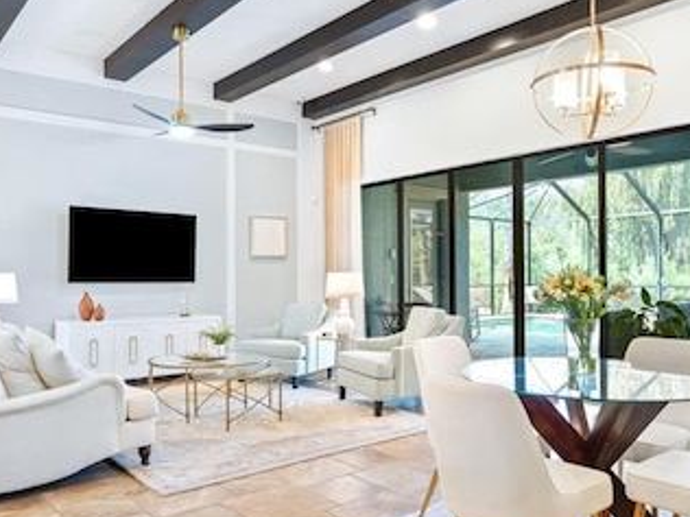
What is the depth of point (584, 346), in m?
2.816
